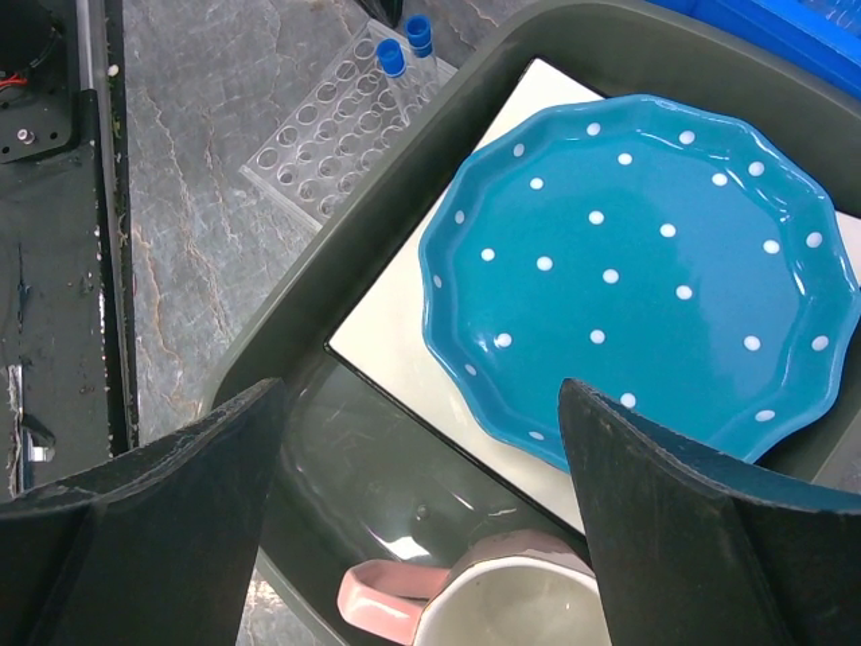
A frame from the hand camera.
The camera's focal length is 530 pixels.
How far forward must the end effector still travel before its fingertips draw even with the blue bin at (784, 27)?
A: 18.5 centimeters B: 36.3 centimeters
A
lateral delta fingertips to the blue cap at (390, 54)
left by 1.6 centimeters
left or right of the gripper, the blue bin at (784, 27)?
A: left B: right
B
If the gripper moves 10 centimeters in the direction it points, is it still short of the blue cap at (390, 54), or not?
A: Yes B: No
A
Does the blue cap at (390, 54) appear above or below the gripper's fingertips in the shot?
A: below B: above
B
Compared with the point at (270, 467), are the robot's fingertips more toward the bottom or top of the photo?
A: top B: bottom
A
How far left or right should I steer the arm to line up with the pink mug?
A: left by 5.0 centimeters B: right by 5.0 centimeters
B
